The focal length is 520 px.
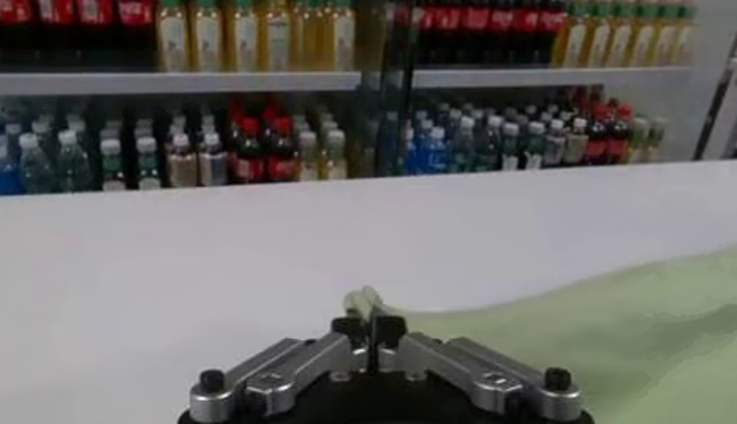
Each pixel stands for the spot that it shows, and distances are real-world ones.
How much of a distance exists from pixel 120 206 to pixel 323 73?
0.809 meters

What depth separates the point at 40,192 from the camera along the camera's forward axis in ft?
3.438

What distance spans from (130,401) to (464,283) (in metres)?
0.220

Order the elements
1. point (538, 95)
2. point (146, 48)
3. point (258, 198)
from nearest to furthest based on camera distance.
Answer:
point (258, 198), point (146, 48), point (538, 95)

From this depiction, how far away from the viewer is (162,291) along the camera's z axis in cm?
32.1

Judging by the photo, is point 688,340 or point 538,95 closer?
point 688,340

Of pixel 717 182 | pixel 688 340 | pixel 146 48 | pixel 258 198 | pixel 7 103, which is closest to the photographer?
pixel 688 340

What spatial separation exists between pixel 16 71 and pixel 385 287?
0.952 metres

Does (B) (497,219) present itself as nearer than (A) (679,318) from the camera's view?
No

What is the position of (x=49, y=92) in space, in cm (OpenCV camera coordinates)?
(-62.4, -23.3, 97.2)

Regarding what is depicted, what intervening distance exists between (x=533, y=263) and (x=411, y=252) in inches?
3.61

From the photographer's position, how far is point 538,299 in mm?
359

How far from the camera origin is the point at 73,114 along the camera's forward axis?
1.152m

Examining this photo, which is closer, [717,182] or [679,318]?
[679,318]

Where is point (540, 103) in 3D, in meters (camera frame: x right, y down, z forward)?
(0.521, -0.331, 1.616)

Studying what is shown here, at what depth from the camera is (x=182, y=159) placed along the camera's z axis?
1.121 m

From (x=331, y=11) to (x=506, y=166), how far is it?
0.627 metres

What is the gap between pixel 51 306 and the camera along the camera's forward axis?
0.297 meters

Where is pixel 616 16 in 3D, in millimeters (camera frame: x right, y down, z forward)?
(641, -508, 1377)

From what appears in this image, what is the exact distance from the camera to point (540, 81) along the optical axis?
1343 mm

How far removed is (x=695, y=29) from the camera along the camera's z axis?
1.477 meters

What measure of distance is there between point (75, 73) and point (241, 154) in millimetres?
371

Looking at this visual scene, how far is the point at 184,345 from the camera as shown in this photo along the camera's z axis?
0.284 metres
